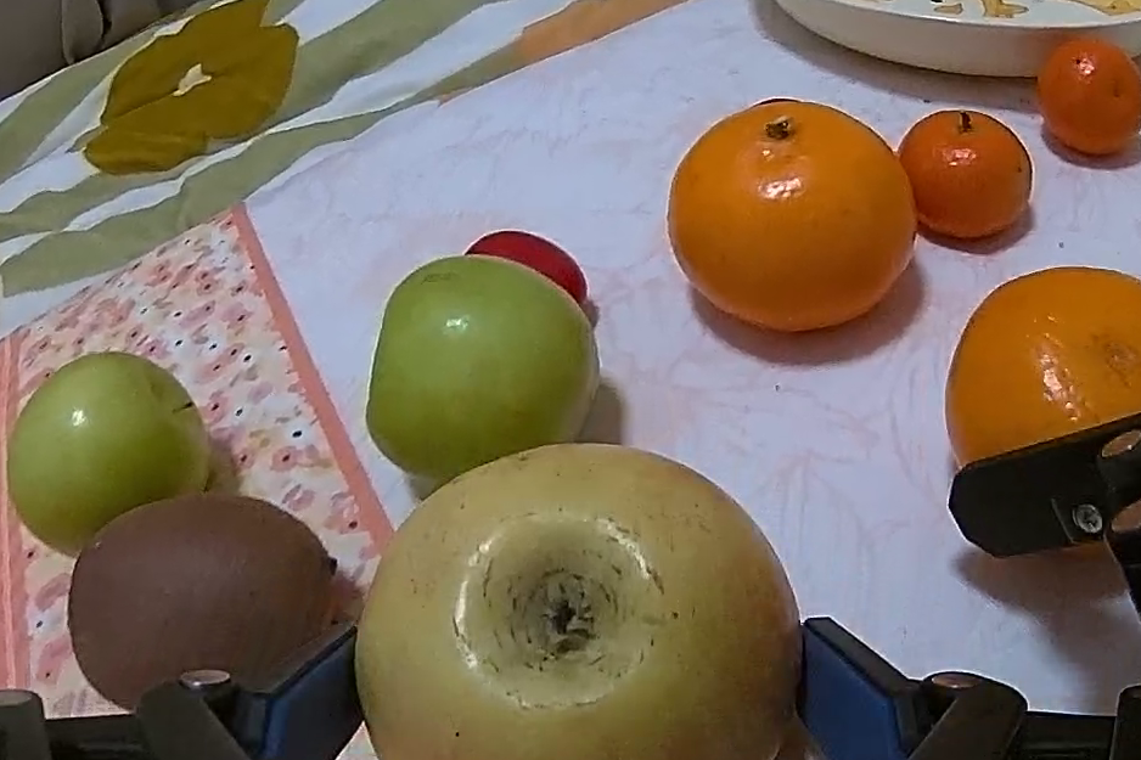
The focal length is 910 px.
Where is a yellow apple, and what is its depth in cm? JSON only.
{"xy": [579, 629], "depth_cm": 11.9}
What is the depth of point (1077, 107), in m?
0.236
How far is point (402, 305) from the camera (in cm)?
19.2
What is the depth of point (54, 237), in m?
0.720
